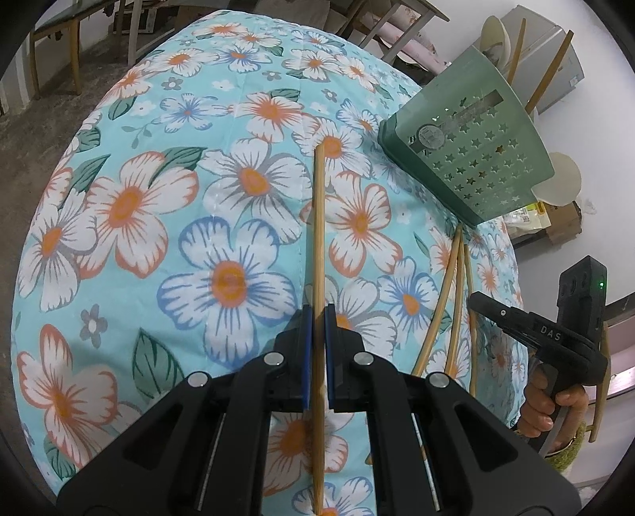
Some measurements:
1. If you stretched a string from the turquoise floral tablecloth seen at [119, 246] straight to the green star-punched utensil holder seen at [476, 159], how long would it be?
27 cm
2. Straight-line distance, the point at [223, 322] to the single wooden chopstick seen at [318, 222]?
7 cm
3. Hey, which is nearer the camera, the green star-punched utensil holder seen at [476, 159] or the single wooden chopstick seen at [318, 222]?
the single wooden chopstick
